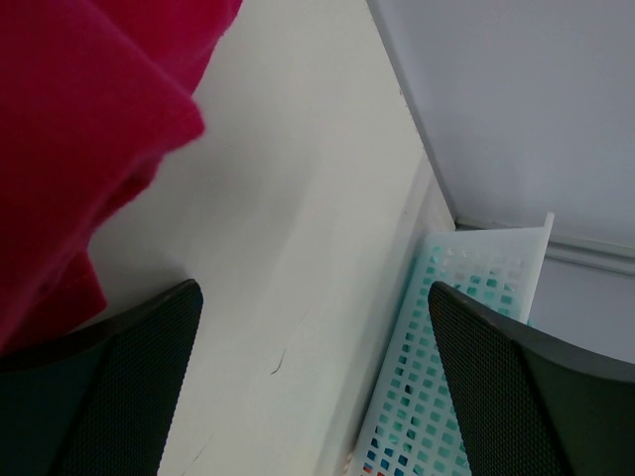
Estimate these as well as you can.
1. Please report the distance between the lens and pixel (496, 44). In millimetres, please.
248
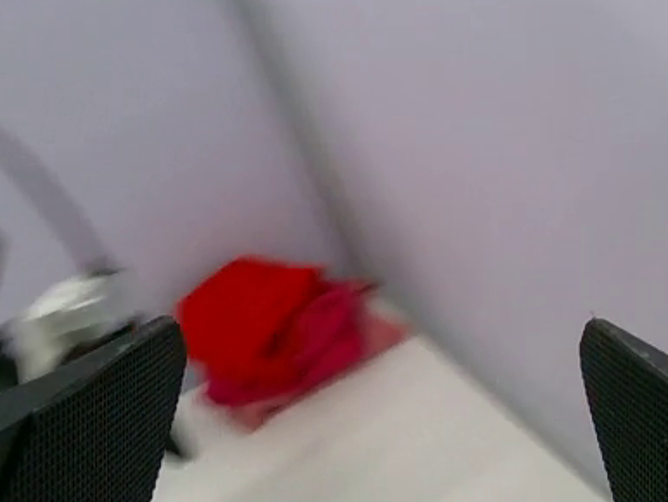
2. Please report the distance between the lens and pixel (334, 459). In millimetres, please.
744
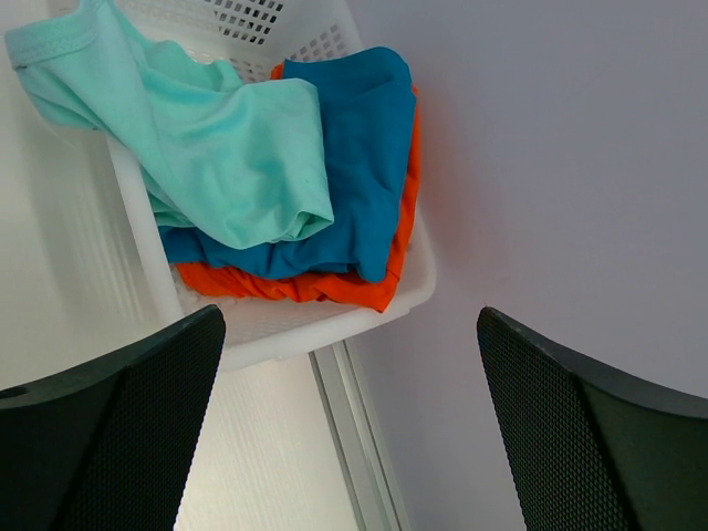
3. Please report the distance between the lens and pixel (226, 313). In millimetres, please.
355
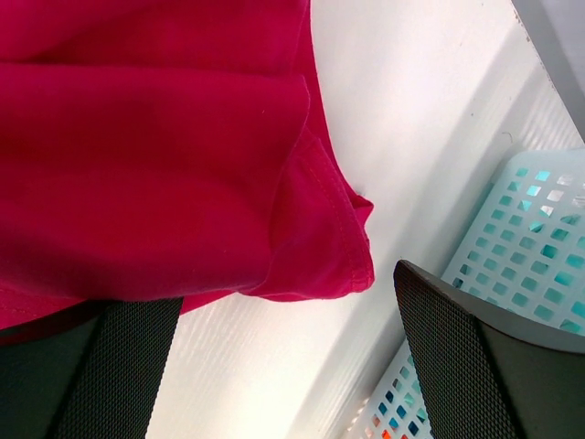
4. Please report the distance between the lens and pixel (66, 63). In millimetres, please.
112
